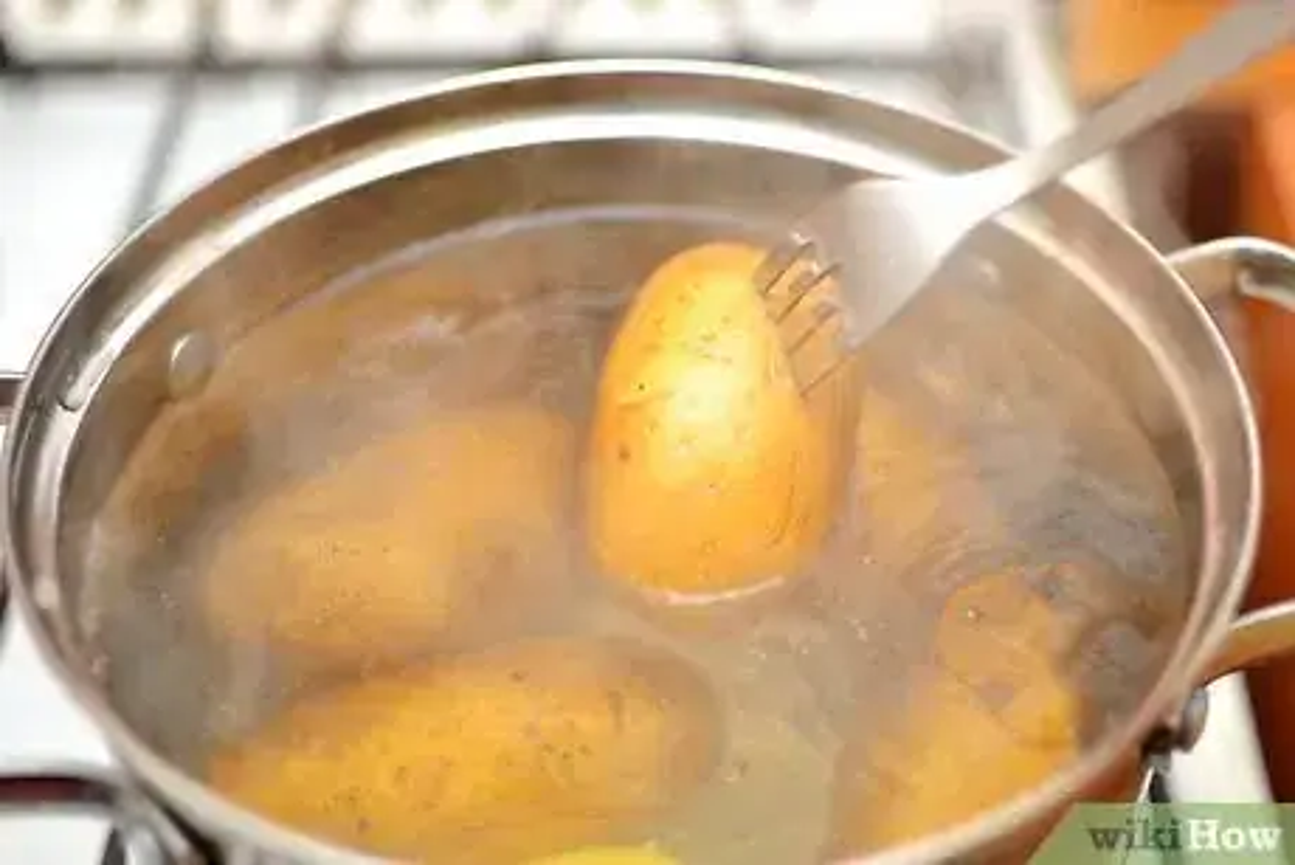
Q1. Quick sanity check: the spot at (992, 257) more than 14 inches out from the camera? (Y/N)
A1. Y

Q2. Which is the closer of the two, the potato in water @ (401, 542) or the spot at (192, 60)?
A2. potato in water @ (401, 542)

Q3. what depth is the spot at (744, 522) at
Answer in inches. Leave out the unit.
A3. 24.0

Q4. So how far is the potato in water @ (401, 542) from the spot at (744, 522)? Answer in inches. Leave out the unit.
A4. 3.1

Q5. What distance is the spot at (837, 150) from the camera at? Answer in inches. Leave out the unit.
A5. 26.1

